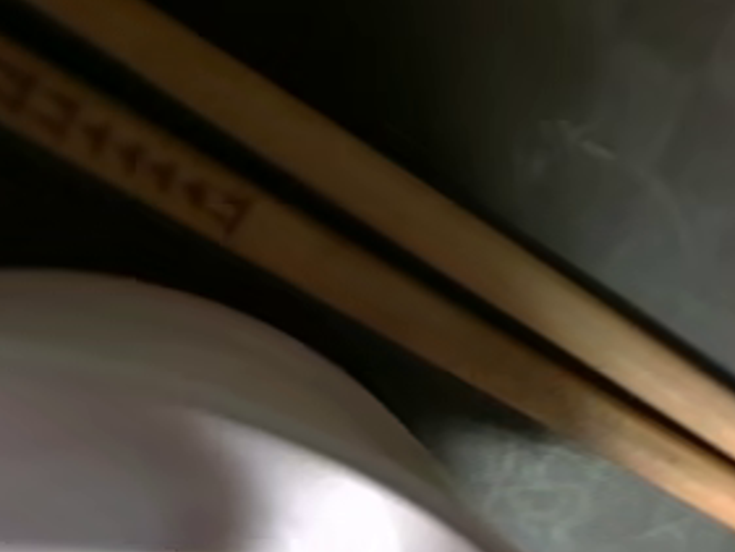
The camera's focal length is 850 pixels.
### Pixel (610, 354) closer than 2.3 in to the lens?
no

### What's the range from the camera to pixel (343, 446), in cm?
The camera is 9.3 cm from pixel (343, 446).

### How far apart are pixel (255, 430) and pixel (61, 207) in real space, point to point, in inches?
Close to 1.3 in.

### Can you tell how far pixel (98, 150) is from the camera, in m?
Close to 0.095 m.

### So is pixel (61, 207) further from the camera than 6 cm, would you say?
yes

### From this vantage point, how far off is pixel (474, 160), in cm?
Looks like 9.9 cm.

